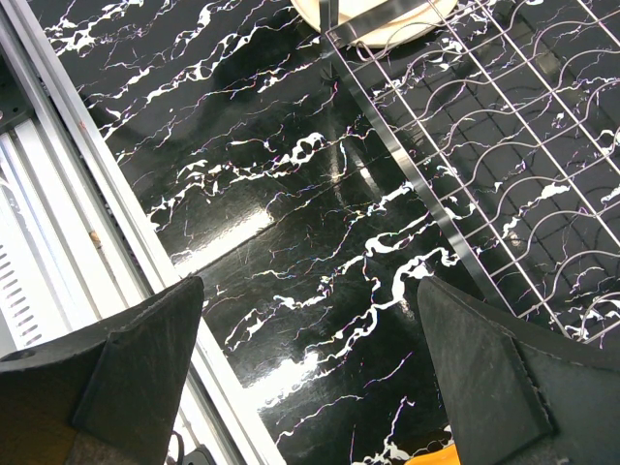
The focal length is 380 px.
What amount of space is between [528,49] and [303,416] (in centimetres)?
44.9

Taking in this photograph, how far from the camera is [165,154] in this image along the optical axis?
41.5cm

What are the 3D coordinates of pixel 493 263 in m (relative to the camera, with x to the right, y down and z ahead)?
(0.172, 0.026, 0.361)

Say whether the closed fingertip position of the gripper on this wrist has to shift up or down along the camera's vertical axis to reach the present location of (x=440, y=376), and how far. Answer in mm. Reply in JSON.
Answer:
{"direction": "down", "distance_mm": 27}

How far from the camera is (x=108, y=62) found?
0.450 m

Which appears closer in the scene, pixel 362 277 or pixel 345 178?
pixel 362 277

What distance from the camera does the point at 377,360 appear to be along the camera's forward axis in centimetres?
34.8

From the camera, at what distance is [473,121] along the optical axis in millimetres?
398

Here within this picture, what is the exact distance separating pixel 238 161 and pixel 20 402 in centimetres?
36.7

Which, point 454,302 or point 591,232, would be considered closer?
point 454,302

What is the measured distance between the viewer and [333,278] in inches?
14.55

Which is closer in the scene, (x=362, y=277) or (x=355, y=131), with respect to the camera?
(x=362, y=277)

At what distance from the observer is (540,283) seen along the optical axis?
354 mm

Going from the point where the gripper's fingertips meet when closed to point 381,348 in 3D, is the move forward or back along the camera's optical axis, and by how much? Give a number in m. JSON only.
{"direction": "forward", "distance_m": 0.202}

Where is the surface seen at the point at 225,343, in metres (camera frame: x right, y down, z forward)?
(-0.085, 0.102, 0.362)

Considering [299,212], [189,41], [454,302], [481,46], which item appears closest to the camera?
[454,302]

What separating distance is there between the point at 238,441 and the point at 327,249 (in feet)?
0.637

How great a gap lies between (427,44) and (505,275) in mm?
268

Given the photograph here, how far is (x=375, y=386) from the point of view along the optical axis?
343mm

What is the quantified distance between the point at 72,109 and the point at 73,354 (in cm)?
46.5

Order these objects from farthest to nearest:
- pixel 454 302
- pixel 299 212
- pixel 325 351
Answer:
pixel 299 212 → pixel 325 351 → pixel 454 302

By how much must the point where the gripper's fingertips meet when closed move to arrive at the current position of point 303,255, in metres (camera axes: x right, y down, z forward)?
(-0.008, -0.001, 0.228)

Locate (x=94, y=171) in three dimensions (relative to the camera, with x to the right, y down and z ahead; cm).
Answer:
(-24.3, -7.2, 41.7)

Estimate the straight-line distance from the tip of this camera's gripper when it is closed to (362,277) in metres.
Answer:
0.225

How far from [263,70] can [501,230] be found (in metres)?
0.310

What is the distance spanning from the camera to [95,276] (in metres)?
0.386

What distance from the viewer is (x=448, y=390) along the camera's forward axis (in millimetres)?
117
